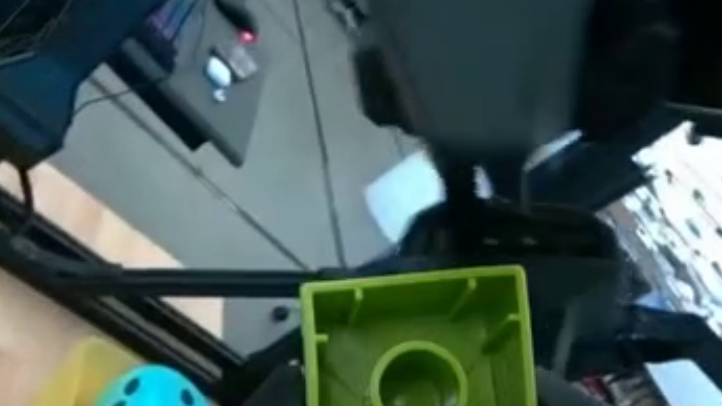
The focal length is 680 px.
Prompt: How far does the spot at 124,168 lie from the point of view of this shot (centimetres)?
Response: The spot at 124,168 sits about 245.7 cm away.

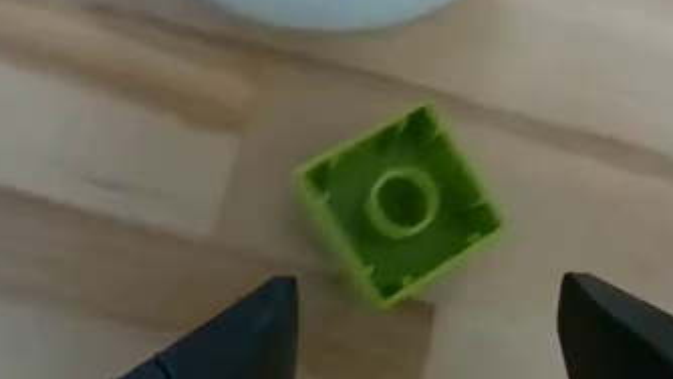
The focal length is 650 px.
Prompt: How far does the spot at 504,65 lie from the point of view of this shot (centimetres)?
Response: The spot at 504,65 sits about 16.1 cm away.

